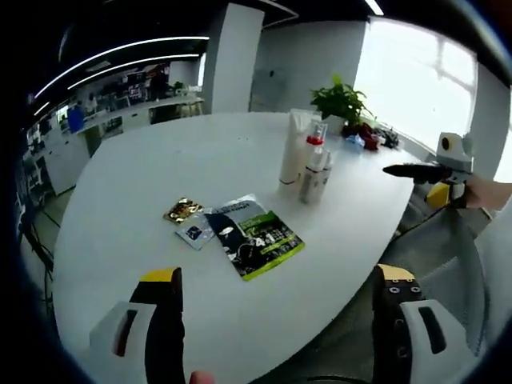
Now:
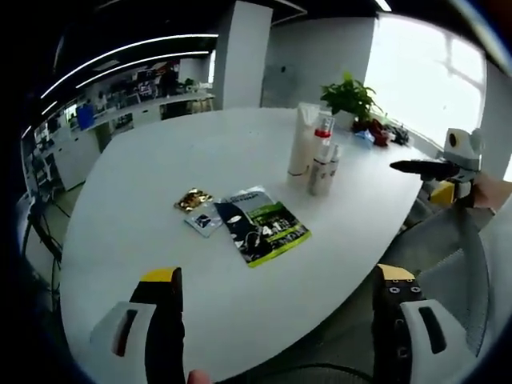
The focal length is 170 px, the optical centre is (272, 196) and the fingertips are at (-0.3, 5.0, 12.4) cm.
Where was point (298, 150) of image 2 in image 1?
[289, 157]
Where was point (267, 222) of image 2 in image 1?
[259, 233]
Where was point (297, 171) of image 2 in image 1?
[288, 179]
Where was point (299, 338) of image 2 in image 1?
[299, 350]
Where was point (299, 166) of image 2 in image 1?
[291, 173]
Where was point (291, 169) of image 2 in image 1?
[283, 177]
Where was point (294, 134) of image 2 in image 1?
[286, 142]
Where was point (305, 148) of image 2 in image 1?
[297, 156]
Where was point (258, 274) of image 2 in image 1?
[252, 288]
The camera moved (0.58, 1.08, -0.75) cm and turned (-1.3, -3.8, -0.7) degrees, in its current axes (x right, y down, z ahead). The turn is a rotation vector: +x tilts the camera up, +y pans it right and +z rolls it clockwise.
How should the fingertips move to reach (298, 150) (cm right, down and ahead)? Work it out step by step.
Same point in image 1: (289, 157)
Lens distortion: small
Corrected for the turn = (289, 157) rotated by (1.3, 3.8, 0.7) degrees = (301, 153)
Parallax in x = 301 − 298 = 3 px, too small to triangulate
Depth by eye ≈ 33.3 cm
Right of the camera ≈ 5.1 cm
Down from the camera ≈ -9.5 cm
Offset = (right, down, depth) − fingertips = (5.1, -9.5, 33.3) − (-0.3, 5.0, 12.4) = (5.4, -14.5, 20.9) cm
Is that point where the fingertips would close? no
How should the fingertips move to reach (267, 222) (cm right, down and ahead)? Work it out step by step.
Same point in image 1: (259, 233)
Lens distortion: small
Corrected for the turn = (259, 233) rotated by (1.3, 3.8, 0.7) degrees = (270, 229)
Parallax in y = 229 − 222 = 7 px, too small to triangulate
Depth by eye ≈ 29.1 cm
Right of the camera ≈ -1.0 cm
Down from the camera ≈ 4.5 cm
Offset = (right, down, depth) − fingertips = (-1.0, 4.5, 29.1) − (-0.3, 5.0, 12.4) = (-0.7, -0.5, 16.7) cm
Is that point where the fingertips would close? no
